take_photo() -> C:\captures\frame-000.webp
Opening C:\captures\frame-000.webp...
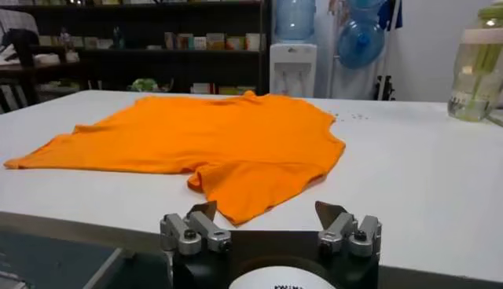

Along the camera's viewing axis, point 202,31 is 2062 mm out.
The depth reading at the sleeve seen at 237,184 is 354 mm.
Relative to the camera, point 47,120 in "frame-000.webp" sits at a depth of 627 mm.
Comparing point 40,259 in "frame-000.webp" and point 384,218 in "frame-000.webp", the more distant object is point 40,259 in "frame-000.webp".
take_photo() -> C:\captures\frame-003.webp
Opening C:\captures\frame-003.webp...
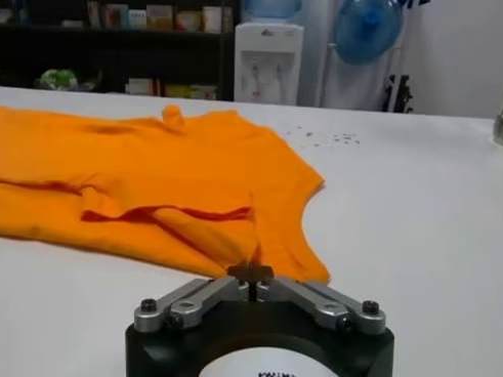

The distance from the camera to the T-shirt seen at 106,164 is 381 mm.
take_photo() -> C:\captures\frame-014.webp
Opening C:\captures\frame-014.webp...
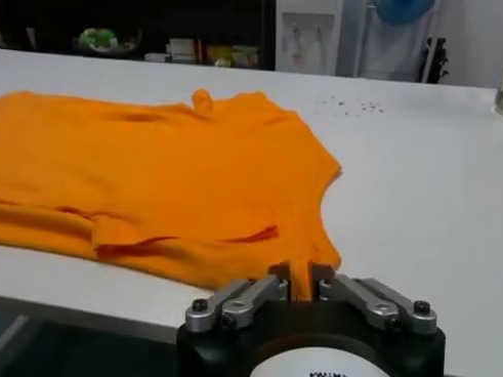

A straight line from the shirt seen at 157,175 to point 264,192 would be 129 mm long.
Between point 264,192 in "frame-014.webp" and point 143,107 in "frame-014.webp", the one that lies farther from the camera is point 143,107 in "frame-014.webp".
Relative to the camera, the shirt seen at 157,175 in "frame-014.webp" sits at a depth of 395 mm.
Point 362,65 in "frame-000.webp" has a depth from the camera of 1608 mm.
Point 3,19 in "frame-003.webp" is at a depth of 1830 mm.
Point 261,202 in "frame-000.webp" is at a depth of 320 mm.
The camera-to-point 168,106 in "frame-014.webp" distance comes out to 531 mm.
